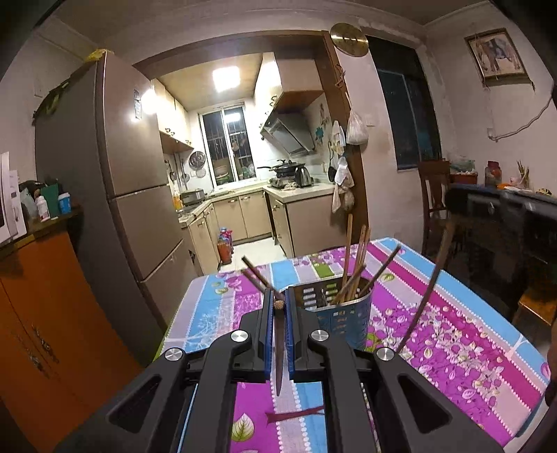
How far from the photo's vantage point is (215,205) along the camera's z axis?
9.876ft

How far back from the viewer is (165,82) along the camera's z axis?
5.432 ft

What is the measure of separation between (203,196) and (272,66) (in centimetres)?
201.0

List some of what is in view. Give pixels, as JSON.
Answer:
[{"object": "floral table", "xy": [453, 335]}]

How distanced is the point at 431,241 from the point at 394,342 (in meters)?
1.776

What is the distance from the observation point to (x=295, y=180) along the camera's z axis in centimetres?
214.5

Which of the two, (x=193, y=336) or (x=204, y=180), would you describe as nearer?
(x=193, y=336)

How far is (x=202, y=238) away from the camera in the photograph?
1.961m

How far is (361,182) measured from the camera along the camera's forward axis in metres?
1.476

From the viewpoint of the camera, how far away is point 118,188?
638mm

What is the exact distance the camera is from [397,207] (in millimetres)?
1580

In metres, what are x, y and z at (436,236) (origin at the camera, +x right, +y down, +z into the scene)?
(1.419, -0.006, 1.543)

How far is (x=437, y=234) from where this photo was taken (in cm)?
152.2

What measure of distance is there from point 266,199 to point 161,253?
2.138 meters

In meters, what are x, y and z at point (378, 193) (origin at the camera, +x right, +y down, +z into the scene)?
(0.776, -0.341, 1.506)

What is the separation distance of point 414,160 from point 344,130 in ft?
2.573

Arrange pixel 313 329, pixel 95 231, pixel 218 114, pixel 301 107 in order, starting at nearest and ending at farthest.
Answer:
pixel 313 329, pixel 95 231, pixel 301 107, pixel 218 114

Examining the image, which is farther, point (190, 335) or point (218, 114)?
point (218, 114)
